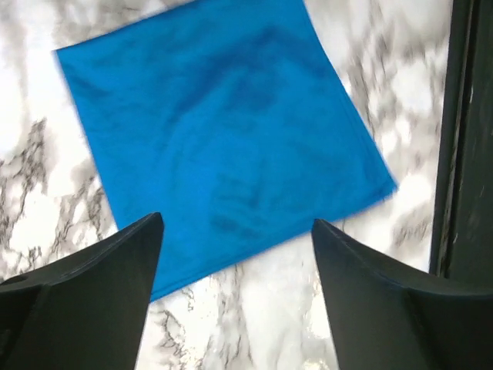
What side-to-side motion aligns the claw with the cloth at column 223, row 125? Left: 0.7 inches.
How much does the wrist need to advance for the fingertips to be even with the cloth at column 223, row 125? 5.7 inches.
